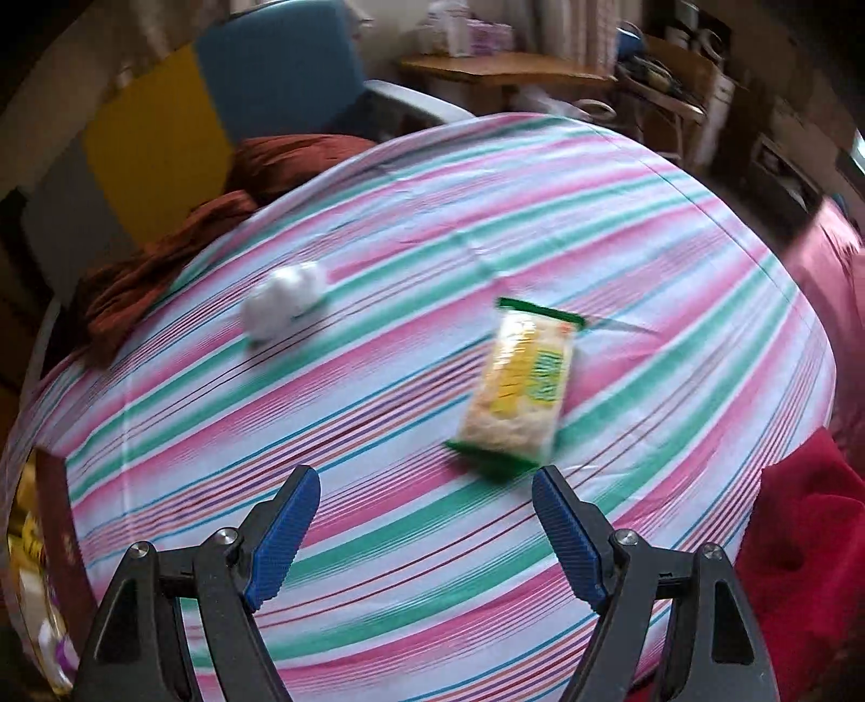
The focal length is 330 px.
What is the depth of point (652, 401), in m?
0.18
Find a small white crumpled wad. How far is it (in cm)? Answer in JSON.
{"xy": [284, 305], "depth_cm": 22.9}
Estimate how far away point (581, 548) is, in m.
0.07
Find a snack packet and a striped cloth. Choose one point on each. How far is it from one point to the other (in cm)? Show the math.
Snack packet: at (516, 394), depth ≈ 17.8 cm
Striped cloth: at (411, 227), depth ≈ 28.3 cm
Gap in the image plane ≈ 15.9 cm
Depth gap = 28.3 − 17.8 = 10.5 cm
Total distance = √(gap in the image plane² + depth gap²) = √(15.9² + 10.5²) = 19.1 cm
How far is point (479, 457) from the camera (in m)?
0.18
